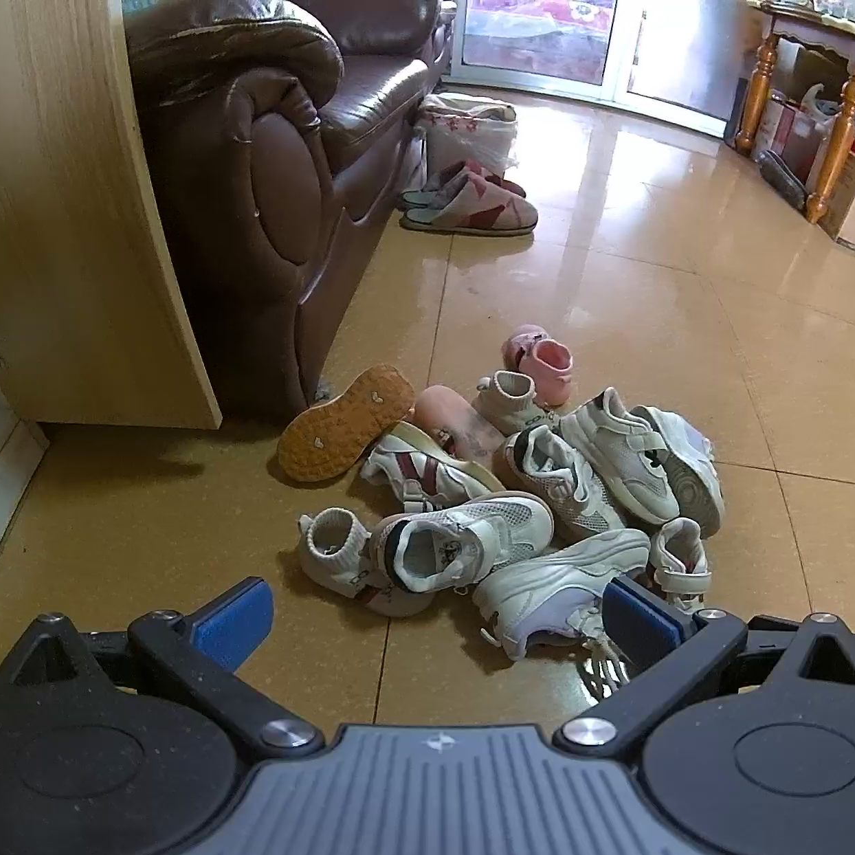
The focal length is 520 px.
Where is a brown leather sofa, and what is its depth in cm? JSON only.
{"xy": [279, 179], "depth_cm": 37.9}
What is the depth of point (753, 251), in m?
1.008
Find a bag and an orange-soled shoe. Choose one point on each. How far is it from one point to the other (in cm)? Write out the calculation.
Bag: pixel (468, 131), depth ≈ 87.3 cm
Orange-soled shoe: pixel (344, 423), depth ≈ 52.6 cm
Gap across the image ≈ 63.1 cm
Depth gap = 87.3 − 52.6 = 34.7 cm
Distance = √(gap across the image² + depth gap²) = √(63.1² + 34.7²) = 72.0 cm
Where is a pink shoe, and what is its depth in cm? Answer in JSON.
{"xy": [547, 358], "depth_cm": 61.9}
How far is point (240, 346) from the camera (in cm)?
47.4
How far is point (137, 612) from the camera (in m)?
0.435
